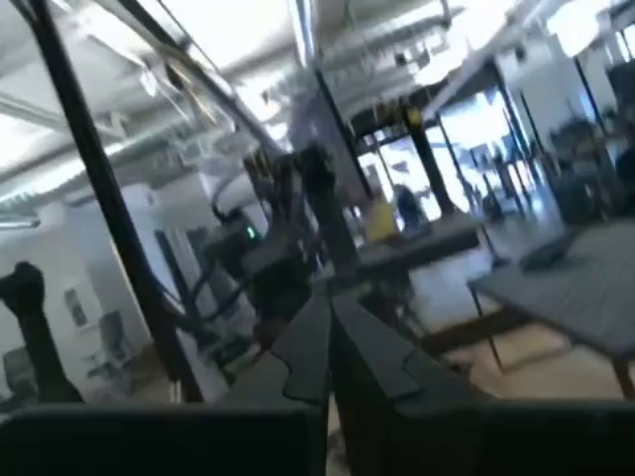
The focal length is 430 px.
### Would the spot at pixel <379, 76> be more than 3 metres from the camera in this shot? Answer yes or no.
yes

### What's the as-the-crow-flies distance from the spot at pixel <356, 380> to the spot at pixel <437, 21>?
4.46 metres

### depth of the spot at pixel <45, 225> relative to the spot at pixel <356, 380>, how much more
4.03 metres

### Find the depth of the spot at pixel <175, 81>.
3.37 metres

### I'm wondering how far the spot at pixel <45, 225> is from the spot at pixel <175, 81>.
2.07 metres

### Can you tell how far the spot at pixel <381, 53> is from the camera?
4.00 metres

